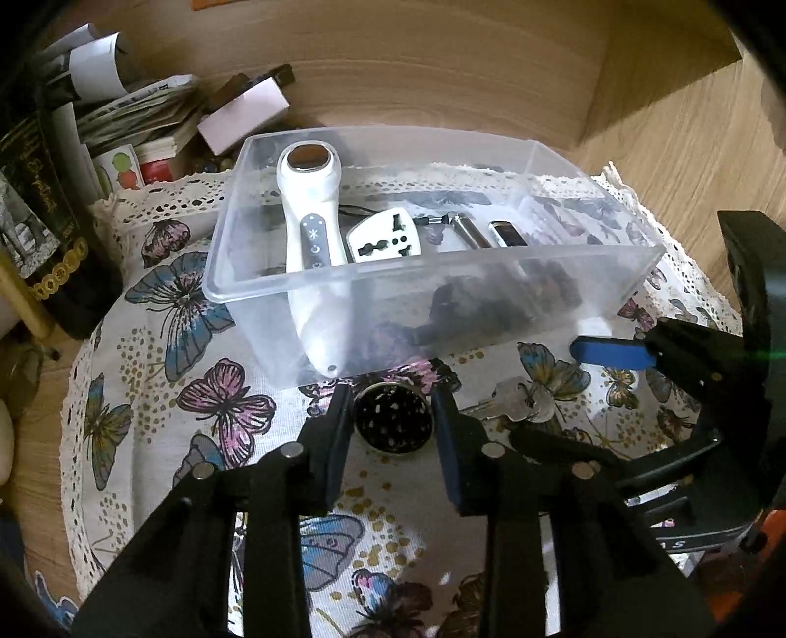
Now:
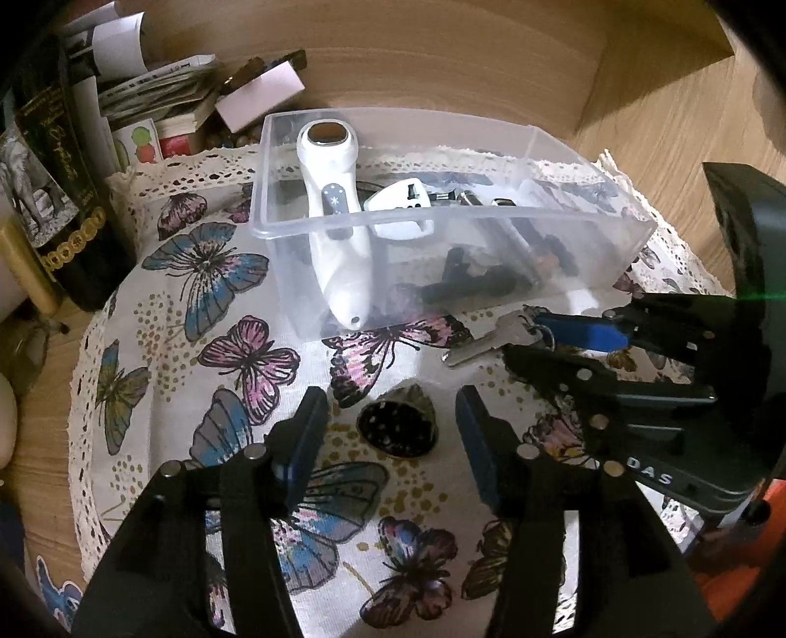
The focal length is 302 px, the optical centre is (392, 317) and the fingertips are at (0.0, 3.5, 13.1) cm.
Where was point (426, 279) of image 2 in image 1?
[413, 317]
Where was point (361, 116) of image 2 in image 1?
[349, 133]
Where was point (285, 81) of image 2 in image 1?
[269, 99]
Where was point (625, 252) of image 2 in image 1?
[629, 280]
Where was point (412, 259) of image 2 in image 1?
[399, 295]
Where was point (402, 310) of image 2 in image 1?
[385, 354]
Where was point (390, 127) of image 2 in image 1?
[381, 145]
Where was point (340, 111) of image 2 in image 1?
[325, 130]
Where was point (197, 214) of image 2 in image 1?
[180, 242]
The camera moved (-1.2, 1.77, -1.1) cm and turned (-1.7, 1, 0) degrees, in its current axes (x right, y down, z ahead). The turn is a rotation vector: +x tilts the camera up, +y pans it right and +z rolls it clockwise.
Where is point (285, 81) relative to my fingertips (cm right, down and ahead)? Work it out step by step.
In image 1: (269, 99)
Lens distortion: too large to triangulate
Depth ≈ 18.0 cm
Right of the camera ≈ -8.8 cm
Down from the camera ≈ -19.4 cm
Offset = (right, down, depth) − fingertips = (-8.8, -19.4, 18.0) − (0.0, 3.5, 13.1) = (-8.8, -22.9, 4.9) cm
Would closing now pinch that exact spot? no
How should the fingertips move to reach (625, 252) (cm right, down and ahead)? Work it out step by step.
In image 1: (629, 280)
Lens distortion: too large to triangulate
Depth ≈ 17.2 cm
Right of the camera ≈ 17.3 cm
Down from the camera ≈ -4.8 cm
Offset = (right, down, depth) − fingertips = (17.3, -4.8, 17.2) − (0.0, 3.5, 13.1) = (17.3, -8.3, 4.1) cm
Would closing now pinch that exact spot? no
